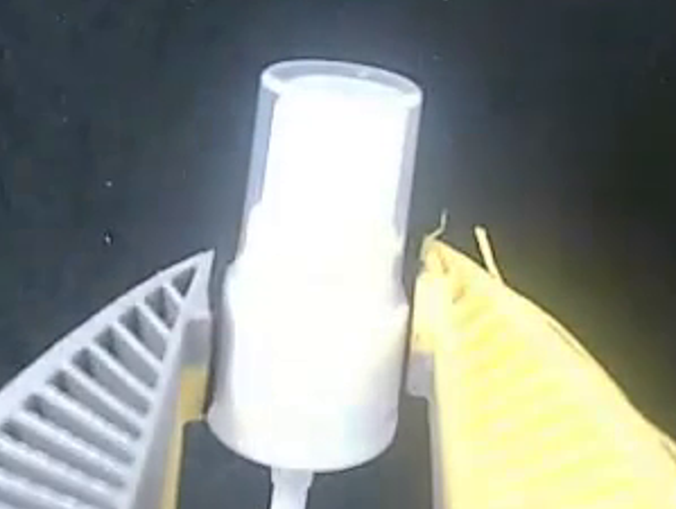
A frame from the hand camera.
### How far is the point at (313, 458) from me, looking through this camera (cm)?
The camera is 12.3 centimetres from the point at (313, 458).

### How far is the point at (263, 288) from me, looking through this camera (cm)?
The camera is 12.0 centimetres from the point at (263, 288).

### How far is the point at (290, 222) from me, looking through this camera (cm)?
The camera is 11.8 centimetres from the point at (290, 222).

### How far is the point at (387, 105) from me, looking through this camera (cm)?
The camera is 11.5 centimetres from the point at (387, 105).

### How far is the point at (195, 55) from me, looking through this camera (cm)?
The camera is 22.9 centimetres from the point at (195, 55).

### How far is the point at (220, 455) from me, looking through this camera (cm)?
The camera is 22.8 centimetres from the point at (220, 455).

